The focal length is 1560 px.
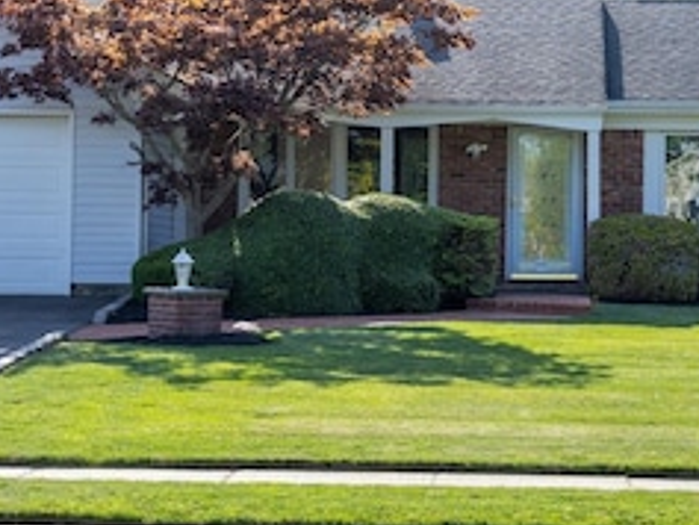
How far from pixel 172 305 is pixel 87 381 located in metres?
2.95

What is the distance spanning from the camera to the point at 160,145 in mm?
21933

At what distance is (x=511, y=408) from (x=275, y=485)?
3.40 metres

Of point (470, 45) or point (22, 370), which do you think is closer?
point (22, 370)

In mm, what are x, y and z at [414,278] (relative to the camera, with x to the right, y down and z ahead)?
(832, 207, 20022)

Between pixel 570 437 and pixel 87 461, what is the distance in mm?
3337

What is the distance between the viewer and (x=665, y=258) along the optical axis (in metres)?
21.5

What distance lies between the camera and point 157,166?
21.2 meters

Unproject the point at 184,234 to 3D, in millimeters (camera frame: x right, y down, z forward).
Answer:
(-2377, -407, 23349)

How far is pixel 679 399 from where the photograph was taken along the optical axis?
1294 centimetres

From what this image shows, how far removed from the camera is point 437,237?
2053 cm

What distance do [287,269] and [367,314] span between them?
1.23 meters

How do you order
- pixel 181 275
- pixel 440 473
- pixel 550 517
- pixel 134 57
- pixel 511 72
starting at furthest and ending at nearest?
pixel 511 72 → pixel 134 57 → pixel 181 275 → pixel 440 473 → pixel 550 517

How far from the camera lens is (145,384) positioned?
45.1 feet

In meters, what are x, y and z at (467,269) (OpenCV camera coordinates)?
(1.56, 0.10, 20.71)

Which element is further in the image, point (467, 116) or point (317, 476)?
point (467, 116)

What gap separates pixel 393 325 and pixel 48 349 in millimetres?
4009

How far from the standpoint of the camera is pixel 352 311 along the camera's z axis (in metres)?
19.5

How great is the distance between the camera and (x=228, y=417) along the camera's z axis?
12015 mm

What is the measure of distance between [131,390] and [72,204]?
32.1 feet

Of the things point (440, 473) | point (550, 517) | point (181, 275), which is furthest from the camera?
point (181, 275)

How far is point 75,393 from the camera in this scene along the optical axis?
1328 cm

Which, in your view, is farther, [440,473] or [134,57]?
[134,57]
